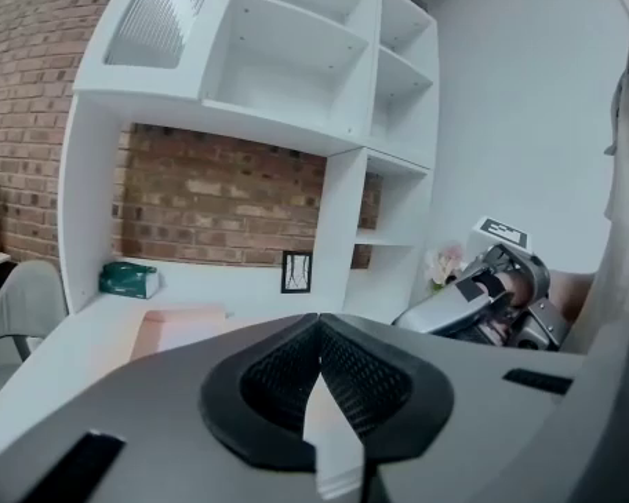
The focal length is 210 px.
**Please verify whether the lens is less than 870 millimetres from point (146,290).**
Yes.

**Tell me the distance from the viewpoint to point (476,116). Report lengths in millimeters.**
690 millimetres.

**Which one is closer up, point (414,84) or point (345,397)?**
Point (345,397).

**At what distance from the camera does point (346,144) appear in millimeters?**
492 millimetres.

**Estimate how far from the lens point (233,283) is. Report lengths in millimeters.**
694 millimetres.

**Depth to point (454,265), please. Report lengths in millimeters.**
411 millimetres.

